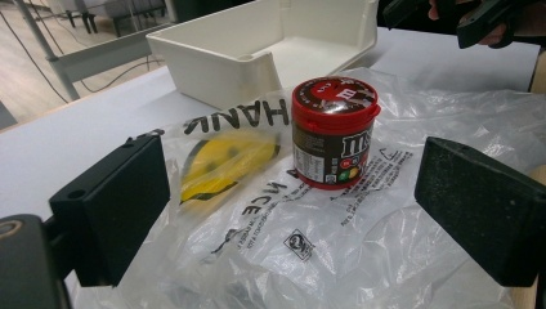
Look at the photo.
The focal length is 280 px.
At which pixel can you see the bag, and how far away, in cm? (Use 'N/A' if it's out of view.) Answer: (309, 258), 18 cm
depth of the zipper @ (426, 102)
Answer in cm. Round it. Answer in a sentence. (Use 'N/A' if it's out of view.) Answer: N/A
Which is farther from the spot the photo was taken from, the point at (54, 233) or the jar? Answer in a sentence. (Use 'N/A' if it's out of view.) Answer: It would be the jar.
